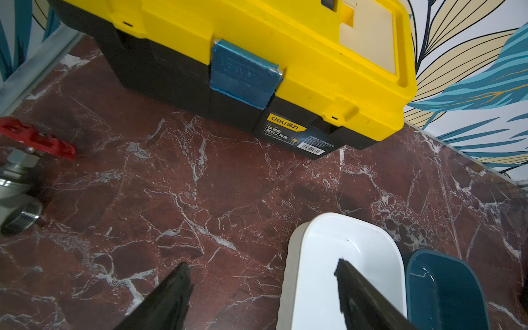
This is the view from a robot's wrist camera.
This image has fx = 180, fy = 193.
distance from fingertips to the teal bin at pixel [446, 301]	44.3 centimeters
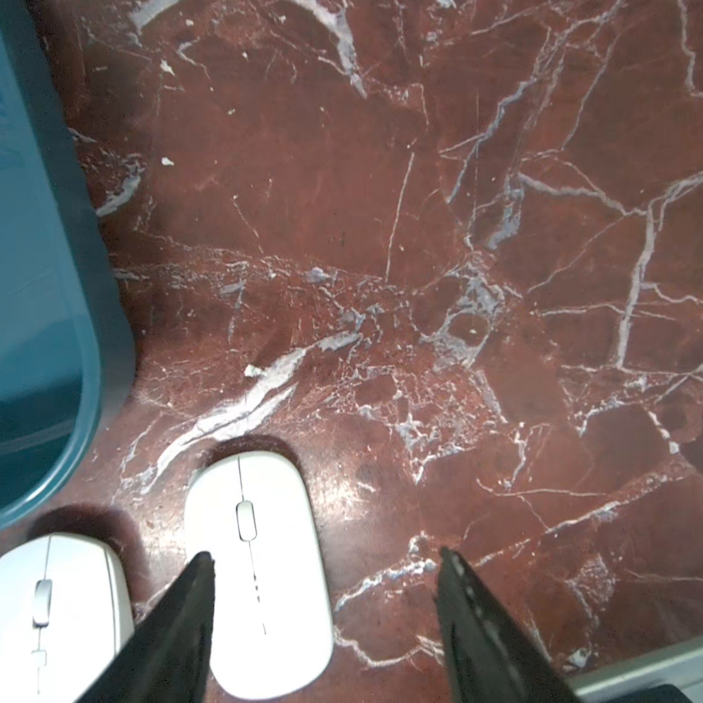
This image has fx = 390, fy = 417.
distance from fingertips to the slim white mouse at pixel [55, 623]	14.9 centimeters
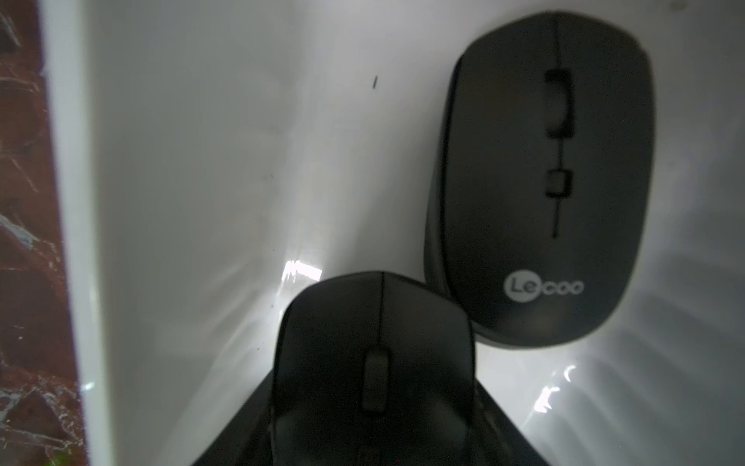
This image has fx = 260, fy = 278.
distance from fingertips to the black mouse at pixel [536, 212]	7.6 centimeters
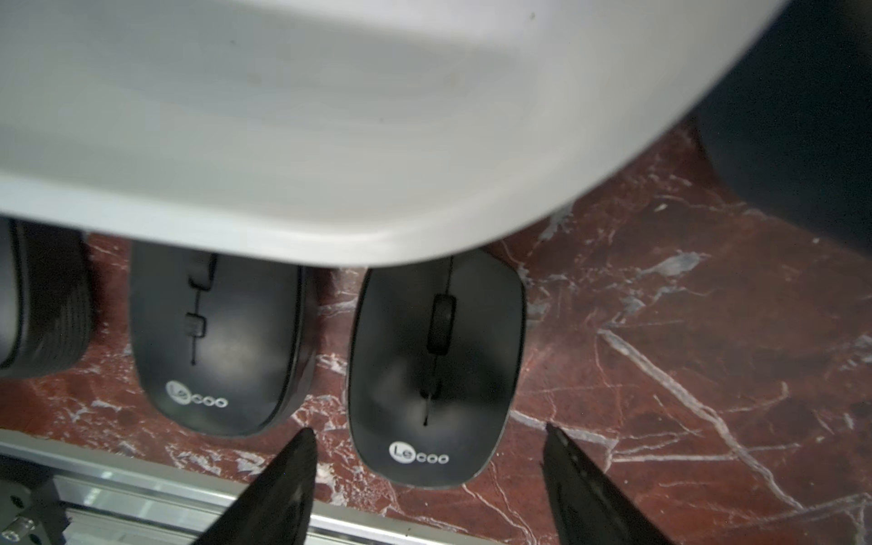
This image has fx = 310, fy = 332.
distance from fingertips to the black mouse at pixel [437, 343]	2.9 centimeters
